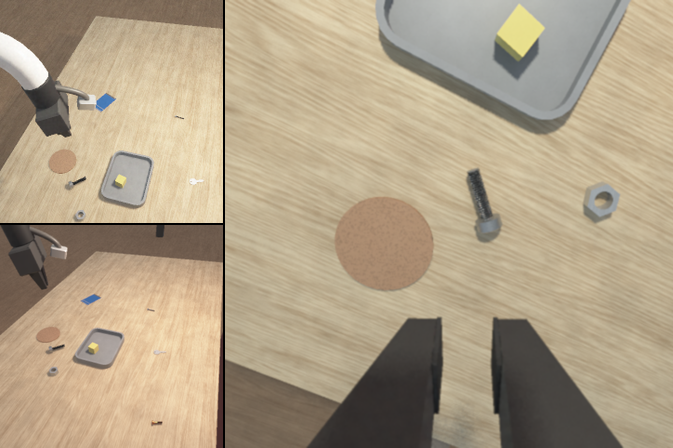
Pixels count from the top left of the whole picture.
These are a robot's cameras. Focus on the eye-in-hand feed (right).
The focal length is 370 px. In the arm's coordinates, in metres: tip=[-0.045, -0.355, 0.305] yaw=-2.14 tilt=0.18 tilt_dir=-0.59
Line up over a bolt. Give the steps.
Bolt: pixel (483, 204)
Where the gripper would land: (467, 181)
Error right in the image ≈ 0.015 m
Error up in the image ≈ -0.018 m
Image right, in the arm's axes = (cos(yaw), sin(yaw)) = (cos(-2.14), sin(-2.14)) = (-0.539, -0.842)
Image up, in the arm's axes = (-sin(yaw), cos(yaw)) = (0.842, -0.539)
Move = error right × image right + error up × image up = 0.015 × (-0.539, -0.842) + (-0.018) × (0.842, -0.539) = (-0.023, -0.003) m
Goal = tip + move = (-0.045, -0.355) + (-0.023, -0.003) = (-0.068, -0.358) m
Length of the move = √((-0.023)² + (-0.003)²) = 0.023 m
Lined up already (within 0.02 m)? 0.023 ≥ 0.02, so no
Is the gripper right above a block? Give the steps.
Block: pixel (519, 33)
Where the gripper would land: (467, 181)
Error right in the image ≈ 0.037 m
Error up in the image ≈ 0.114 m
Image right, in the arm's axes = (cos(yaw), sin(yaw)) = (cos(-2.14), sin(-2.14)) = (-0.539, -0.842)
Image up, in the arm's axes = (-sin(yaw), cos(yaw)) = (0.842, -0.539)
Move = error right × image right + error up × image up = 0.037 × (-0.539, -0.842) + 0.114 × (0.842, -0.539) = (0.076, -0.093) m
Goal = tip + move = (-0.045, -0.355) + (0.076, -0.093) = (0.031, -0.448) m
Length of the move = √(0.076² + (-0.093)²) = 0.120 m
Lined up (within 0.02 m)? 0.120 ≥ 0.02, so no
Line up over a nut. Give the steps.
Nut: pixel (610, 202)
Where the gripper would land: (467, 181)
Error right in the image ≈ 0.127 m
Error up in the image ≈ -0.016 m
Image right, in the arm's axes = (cos(yaw), sin(yaw)) = (cos(-2.14), sin(-2.14)) = (-0.539, -0.842)
Image up, in the arm's axes = (-sin(yaw), cos(yaw)) = (0.842, -0.539)
Move = error right × image right + error up × image up = 0.127 × (-0.539, -0.842) + (-0.016) × (0.842, -0.539) = (-0.082, -0.098) m
Goal = tip + move = (-0.045, -0.355) + (-0.082, -0.098) = (-0.127, -0.453) m
Length of the move = √((-0.082)² + (-0.098)²) = 0.128 m
Lined up already (within 0.02 m)? 0.128 ≥ 0.02, so no
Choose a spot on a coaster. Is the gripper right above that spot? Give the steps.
Coaster: pixel (384, 243)
Where the gripper would land: (467, 181)
Error right in the image ≈ -0.076 m
Error up in the image ≈ -0.058 m
Image right, in the arm's axes = (cos(yaw), sin(yaw)) = (cos(-2.14), sin(-2.14)) = (-0.539, -0.842)
Image up, in the arm's axes = (-sin(yaw), cos(yaw)) = (0.842, -0.539)
Move = error right × image right + error up × image up = -0.076 × (-0.539, -0.842) + (-0.058) × (0.842, -0.539) = (-0.008, 0.095) m
Goal = tip + move = (-0.045, -0.355) + (-0.008, 0.095) = (-0.053, -0.260) m
Length of the move = √((-0.008)² + 0.095²) = 0.095 m
Lined up (within 0.02 m)? 0.095 ≥ 0.02, so no
